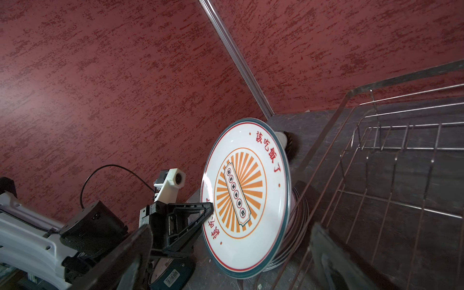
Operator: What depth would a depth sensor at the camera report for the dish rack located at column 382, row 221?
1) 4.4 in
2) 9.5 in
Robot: 2) 9.5 in
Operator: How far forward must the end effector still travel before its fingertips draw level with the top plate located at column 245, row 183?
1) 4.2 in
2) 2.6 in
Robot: 1) 4.2 in
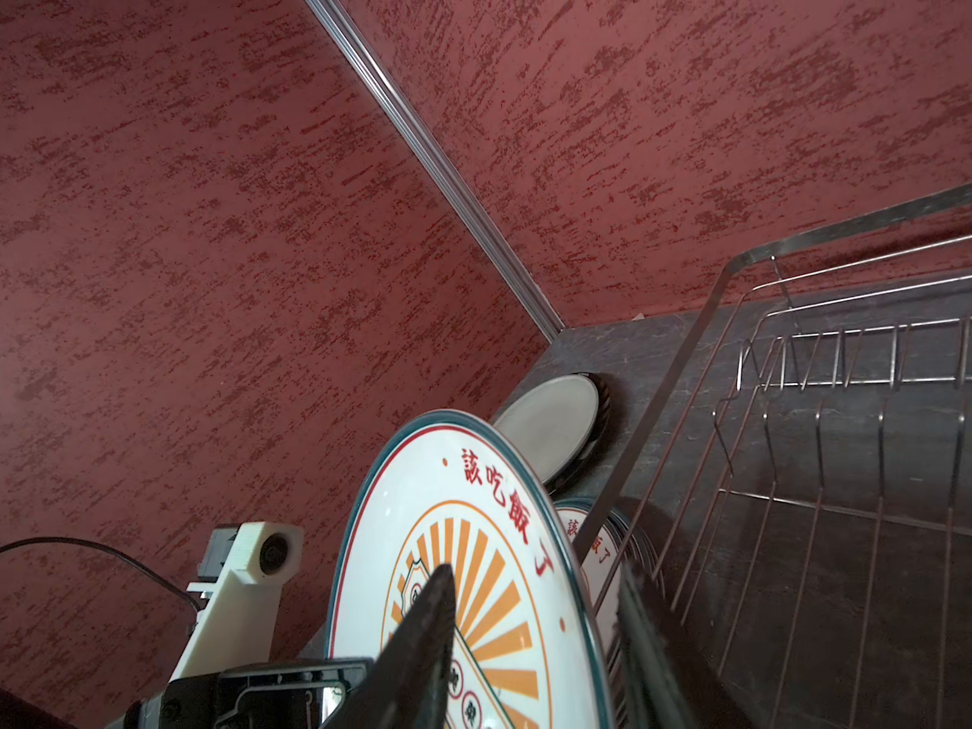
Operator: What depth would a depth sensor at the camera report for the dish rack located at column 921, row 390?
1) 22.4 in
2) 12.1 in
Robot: 2) 12.1 in
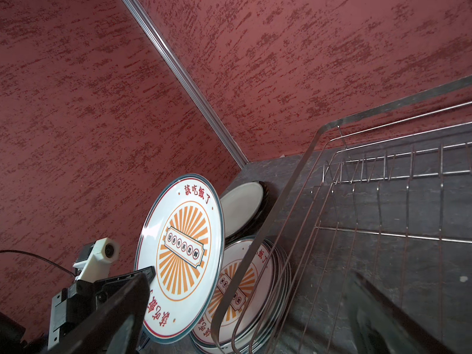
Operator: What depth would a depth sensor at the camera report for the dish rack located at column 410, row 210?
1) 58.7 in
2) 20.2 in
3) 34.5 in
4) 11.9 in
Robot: 4) 11.9 in
